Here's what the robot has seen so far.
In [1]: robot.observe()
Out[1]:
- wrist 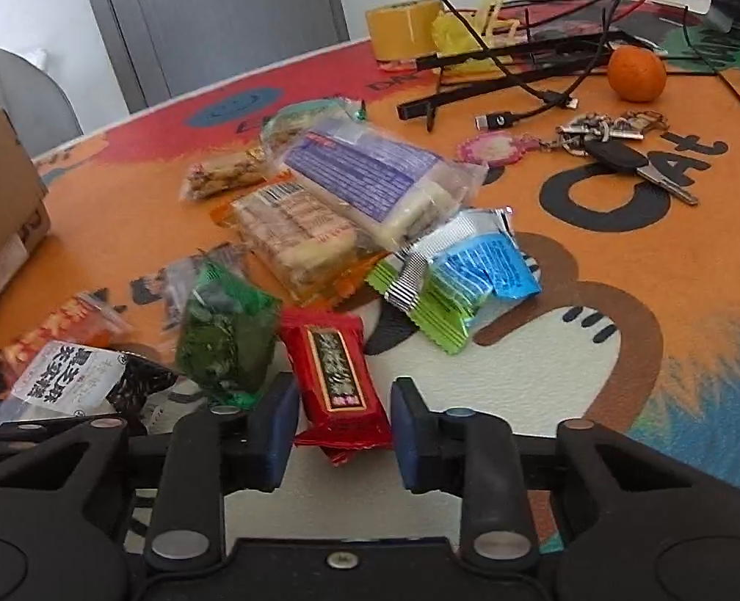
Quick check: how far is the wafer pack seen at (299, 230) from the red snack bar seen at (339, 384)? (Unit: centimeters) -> 11.1
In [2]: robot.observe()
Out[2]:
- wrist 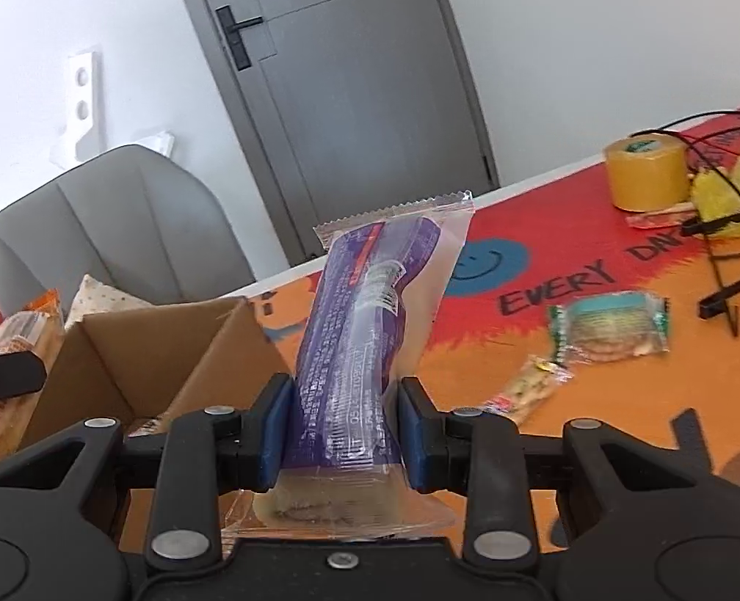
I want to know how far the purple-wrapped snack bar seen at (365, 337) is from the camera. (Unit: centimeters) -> 13.2
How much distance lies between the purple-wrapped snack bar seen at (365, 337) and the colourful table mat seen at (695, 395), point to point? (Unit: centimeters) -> 22.9
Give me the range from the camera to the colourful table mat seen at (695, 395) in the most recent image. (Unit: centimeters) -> 26.3
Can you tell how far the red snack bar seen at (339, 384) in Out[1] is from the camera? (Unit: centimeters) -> 13.3
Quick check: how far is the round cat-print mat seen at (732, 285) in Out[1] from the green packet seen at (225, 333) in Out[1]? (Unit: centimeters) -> 18.9
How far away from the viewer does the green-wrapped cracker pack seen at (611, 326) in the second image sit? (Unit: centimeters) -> 30.7
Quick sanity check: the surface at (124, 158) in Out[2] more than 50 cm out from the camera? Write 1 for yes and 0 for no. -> 1
